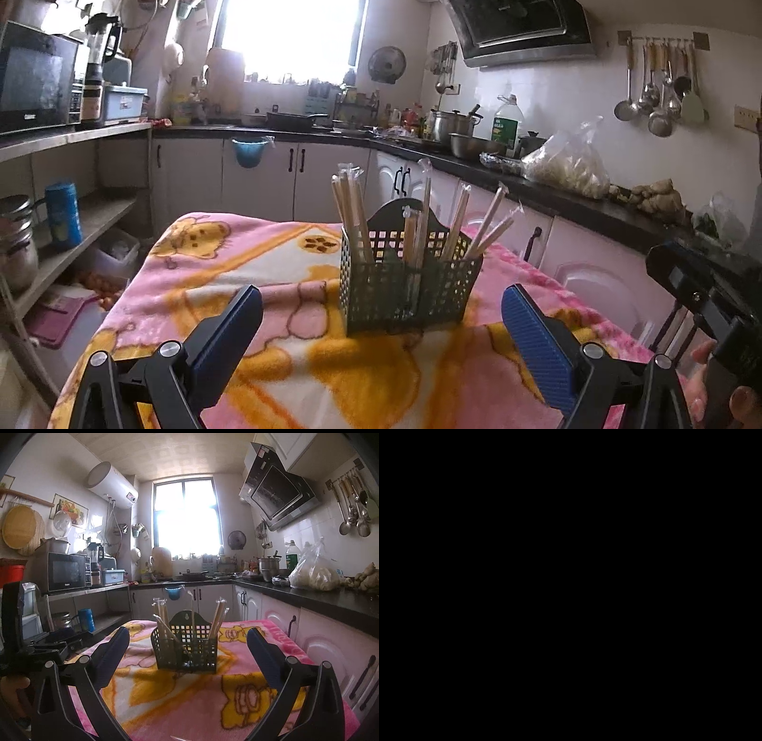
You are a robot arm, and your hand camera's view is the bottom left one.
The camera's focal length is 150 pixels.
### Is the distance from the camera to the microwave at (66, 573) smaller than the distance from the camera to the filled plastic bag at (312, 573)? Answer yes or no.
No.

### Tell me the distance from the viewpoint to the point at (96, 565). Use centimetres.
114.7cm.

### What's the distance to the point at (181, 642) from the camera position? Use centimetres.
35.1cm.

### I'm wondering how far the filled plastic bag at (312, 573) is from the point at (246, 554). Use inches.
67.9in.

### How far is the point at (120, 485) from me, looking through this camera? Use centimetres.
134.5cm.

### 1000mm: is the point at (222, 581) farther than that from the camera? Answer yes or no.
Yes.

